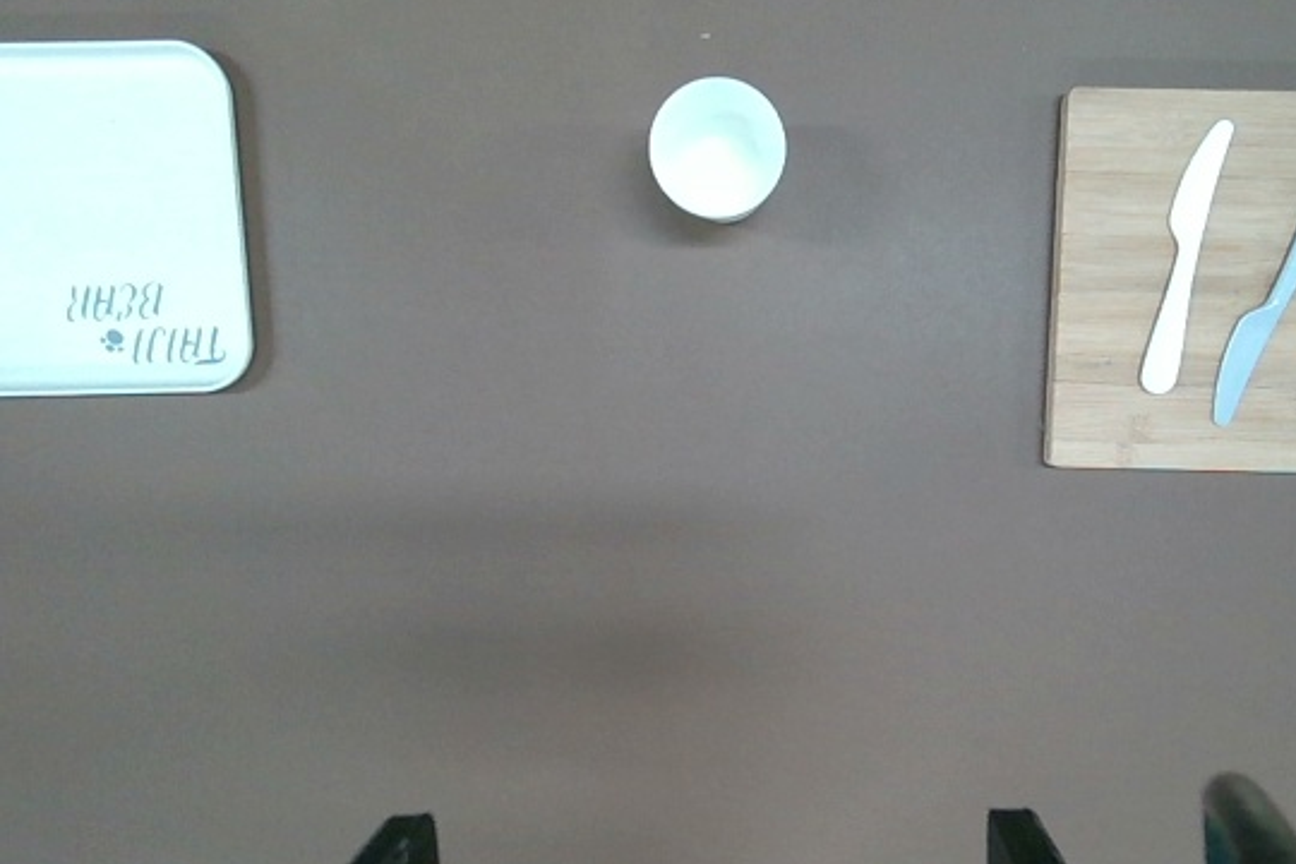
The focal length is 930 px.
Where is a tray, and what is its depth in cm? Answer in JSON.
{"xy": [99, 171], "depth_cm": 59.8}
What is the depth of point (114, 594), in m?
0.634
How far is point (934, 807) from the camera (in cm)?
64.4
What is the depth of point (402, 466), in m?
0.621
